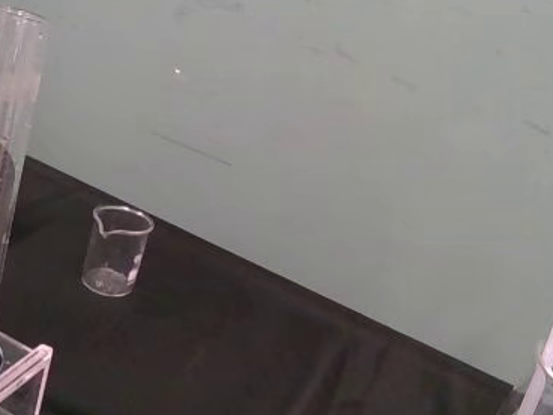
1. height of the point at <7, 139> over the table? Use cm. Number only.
14.8
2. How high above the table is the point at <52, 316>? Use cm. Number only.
0.0
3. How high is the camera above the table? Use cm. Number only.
22.8
